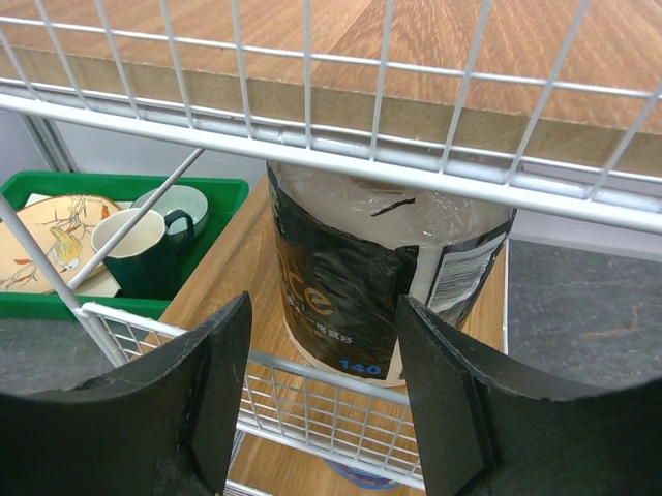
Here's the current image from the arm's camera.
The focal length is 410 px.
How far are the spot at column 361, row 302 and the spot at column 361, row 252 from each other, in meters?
0.025
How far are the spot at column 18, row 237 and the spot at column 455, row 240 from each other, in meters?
0.142
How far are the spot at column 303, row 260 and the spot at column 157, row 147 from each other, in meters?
0.627
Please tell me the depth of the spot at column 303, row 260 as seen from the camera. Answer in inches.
5.9
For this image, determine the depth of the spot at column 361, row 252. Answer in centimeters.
13.2
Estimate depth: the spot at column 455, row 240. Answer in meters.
0.127
